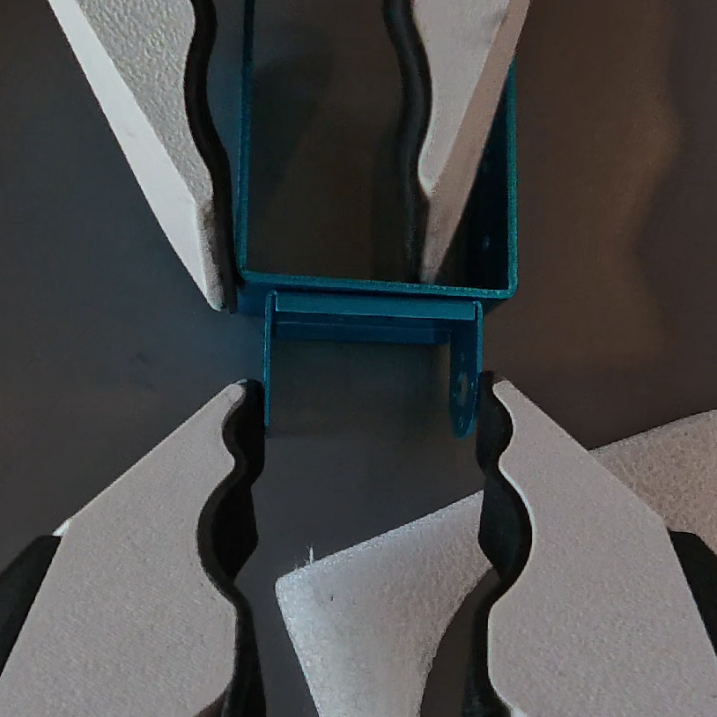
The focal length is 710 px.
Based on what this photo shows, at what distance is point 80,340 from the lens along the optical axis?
152mm

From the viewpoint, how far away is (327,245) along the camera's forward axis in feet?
0.549

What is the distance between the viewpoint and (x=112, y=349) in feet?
0.502

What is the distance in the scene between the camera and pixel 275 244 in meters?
0.165
